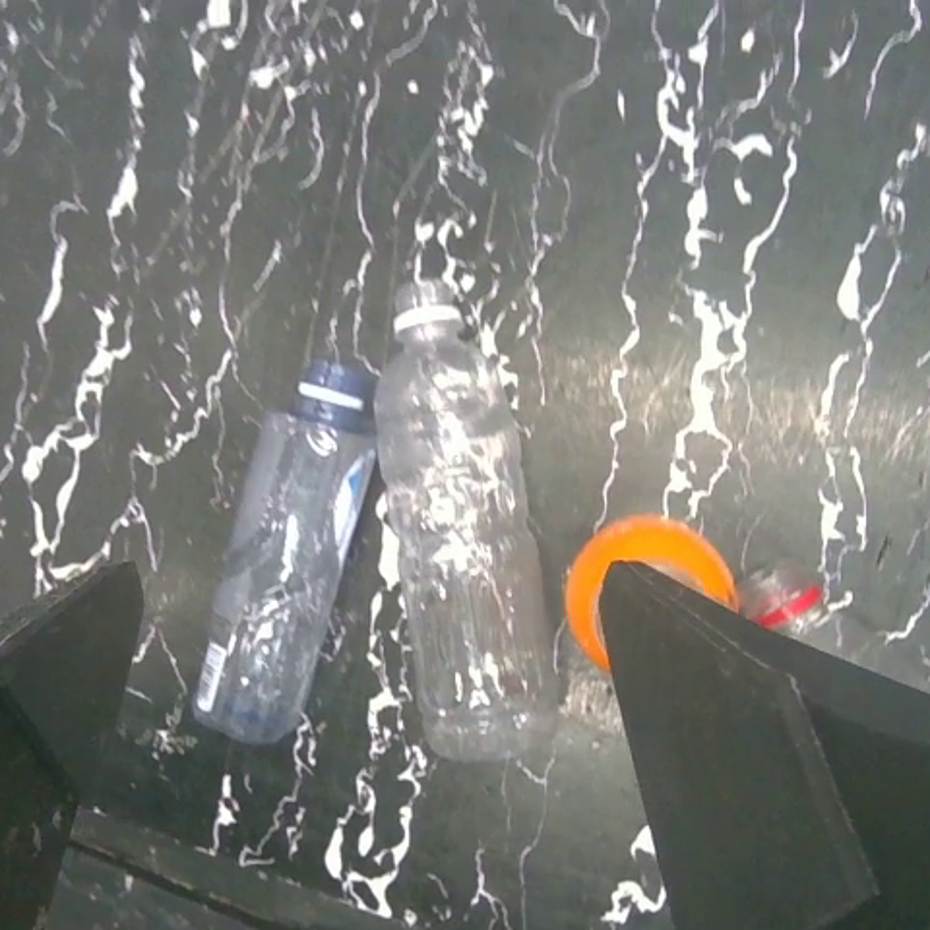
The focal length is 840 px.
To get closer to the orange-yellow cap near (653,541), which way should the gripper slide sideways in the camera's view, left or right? Right
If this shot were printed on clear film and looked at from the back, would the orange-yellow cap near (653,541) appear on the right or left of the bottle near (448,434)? Left
